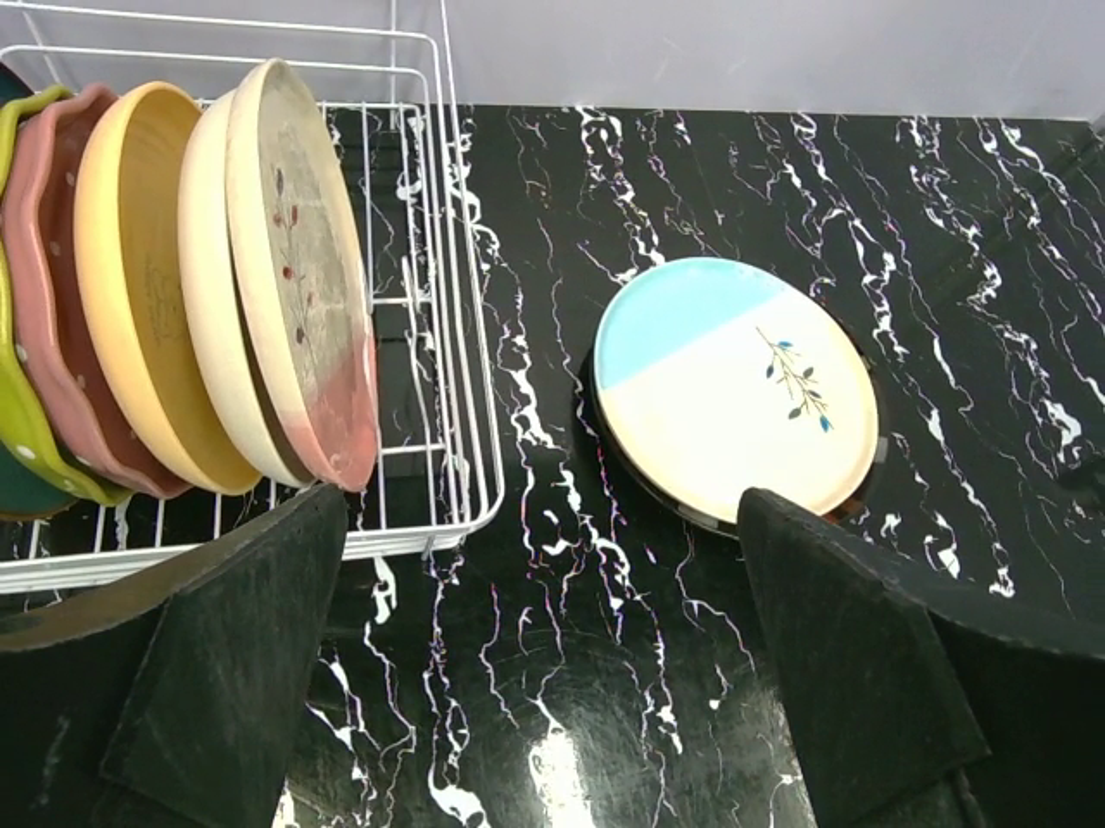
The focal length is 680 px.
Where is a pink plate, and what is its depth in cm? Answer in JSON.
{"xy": [56, 349], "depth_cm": 24.6}
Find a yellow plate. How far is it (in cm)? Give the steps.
Position in the image: (128, 180)
Edges: (122, 97), (185, 479)
Apparent size = sqrt((185 - 122)**2 + (479 - 97)**2) = 387 px
Real size ~ 15.8 cm
Depth = focal length * real size / apparent size = 680 * 15.8 / 387 = 27.8 cm
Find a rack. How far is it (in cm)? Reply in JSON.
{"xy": [382, 78], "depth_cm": 53.5}
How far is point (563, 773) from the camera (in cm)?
37.1
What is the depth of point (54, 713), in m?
0.060
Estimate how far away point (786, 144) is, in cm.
63.9
